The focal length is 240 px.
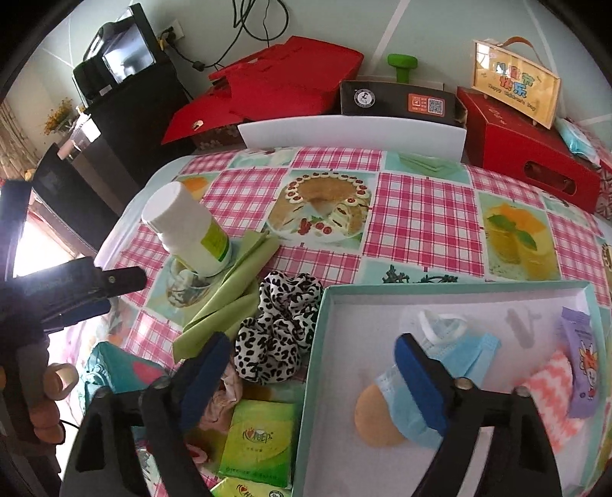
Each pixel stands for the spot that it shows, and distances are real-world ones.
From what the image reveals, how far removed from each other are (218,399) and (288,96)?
1.370 feet

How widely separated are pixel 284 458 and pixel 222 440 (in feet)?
0.258

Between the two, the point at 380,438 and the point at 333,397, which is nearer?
the point at 380,438

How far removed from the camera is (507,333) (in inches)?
5.61

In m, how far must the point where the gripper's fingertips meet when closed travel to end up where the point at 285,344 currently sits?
0.035

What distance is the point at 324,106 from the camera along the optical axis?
1.024 ft

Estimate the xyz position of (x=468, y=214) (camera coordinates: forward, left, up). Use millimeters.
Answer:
(211, -174, 61)

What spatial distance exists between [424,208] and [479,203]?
7.4 cm

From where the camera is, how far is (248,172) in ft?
1.060

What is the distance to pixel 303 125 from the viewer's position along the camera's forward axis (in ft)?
1.130

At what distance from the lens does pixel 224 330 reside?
170 millimetres

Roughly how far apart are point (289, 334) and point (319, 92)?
13.68 inches

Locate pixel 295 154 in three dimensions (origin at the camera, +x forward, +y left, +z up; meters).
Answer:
(0.318, 0.022, 0.170)

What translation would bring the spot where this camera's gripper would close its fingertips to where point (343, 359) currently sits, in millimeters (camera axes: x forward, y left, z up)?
(40, -24, -32)

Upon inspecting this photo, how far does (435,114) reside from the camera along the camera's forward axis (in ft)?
0.847

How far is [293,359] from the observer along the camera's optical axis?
0.508 feet

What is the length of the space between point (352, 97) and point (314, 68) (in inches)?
5.09

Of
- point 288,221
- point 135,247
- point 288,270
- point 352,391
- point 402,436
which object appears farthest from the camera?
point 135,247

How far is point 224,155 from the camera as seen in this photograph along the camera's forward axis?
373mm

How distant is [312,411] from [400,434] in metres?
0.062

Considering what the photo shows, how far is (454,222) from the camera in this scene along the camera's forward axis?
211 mm

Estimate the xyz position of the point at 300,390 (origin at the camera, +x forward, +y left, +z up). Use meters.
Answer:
(0.166, 0.007, -0.094)

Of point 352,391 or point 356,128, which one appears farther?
point 356,128

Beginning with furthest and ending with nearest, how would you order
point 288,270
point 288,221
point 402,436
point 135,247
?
1. point 135,247
2. point 288,221
3. point 288,270
4. point 402,436

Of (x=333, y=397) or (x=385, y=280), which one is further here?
(x=385, y=280)

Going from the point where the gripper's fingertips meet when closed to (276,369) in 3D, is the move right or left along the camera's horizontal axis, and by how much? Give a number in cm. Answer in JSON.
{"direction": "left", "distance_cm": 2.5}

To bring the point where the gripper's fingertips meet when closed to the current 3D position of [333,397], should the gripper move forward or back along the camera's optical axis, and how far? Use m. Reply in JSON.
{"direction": "forward", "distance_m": 0.026}
